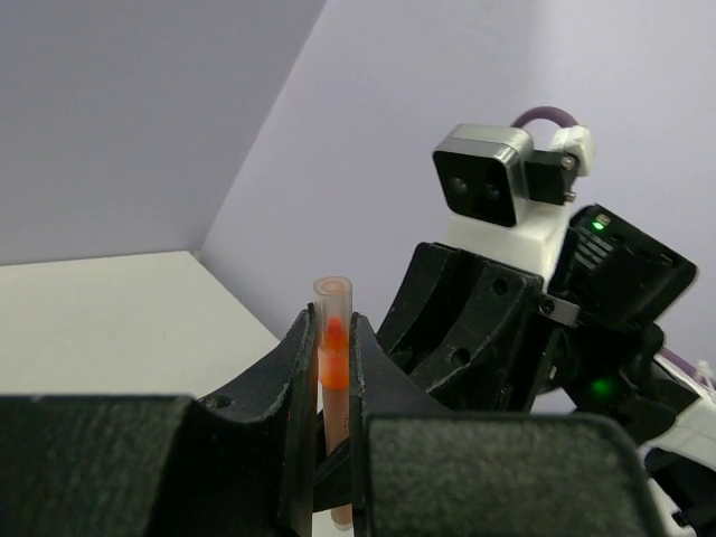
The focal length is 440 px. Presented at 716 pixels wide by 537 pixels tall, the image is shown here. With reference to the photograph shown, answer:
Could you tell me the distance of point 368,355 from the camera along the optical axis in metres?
0.104

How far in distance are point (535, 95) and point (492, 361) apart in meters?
0.607

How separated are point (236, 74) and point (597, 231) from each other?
26.89 inches

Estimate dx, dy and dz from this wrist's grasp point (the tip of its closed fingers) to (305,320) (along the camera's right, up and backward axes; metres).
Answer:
(-0.009, 0.003, 0.016)

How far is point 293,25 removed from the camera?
76.4 cm

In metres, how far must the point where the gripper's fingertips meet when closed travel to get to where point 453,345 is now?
0.054

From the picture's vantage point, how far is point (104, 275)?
2.399 feet

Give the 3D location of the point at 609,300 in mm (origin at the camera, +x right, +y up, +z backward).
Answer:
(132, -15, -228)

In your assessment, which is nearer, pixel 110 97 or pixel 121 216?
pixel 110 97

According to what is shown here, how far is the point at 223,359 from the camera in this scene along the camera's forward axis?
727mm

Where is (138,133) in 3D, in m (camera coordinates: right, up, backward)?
(-0.335, 0.212, -0.667)

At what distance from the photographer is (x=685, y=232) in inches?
23.42

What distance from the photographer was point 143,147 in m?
0.689

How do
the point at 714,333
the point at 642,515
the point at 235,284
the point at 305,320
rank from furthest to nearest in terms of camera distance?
1. the point at 235,284
2. the point at 714,333
3. the point at 305,320
4. the point at 642,515

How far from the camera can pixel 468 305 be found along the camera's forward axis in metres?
0.182

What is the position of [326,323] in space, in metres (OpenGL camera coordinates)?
(-0.010, -0.017, -0.141)

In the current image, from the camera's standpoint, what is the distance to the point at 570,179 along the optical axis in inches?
7.24

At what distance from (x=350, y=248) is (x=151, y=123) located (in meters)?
0.388

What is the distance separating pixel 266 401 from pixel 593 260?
0.211 m

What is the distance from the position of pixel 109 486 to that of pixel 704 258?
74.5 centimetres

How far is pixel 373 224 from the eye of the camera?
2.610ft

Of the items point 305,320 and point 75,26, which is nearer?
point 305,320

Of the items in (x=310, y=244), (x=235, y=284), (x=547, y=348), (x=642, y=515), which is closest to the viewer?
(x=642, y=515)

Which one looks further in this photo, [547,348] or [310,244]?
[310,244]

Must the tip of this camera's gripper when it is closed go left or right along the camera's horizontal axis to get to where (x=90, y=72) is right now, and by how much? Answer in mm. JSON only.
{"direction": "left", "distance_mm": 335}

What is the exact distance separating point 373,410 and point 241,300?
0.911 metres

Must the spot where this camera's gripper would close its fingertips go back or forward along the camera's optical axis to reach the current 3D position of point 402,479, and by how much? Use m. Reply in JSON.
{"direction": "back", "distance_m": 0.115}
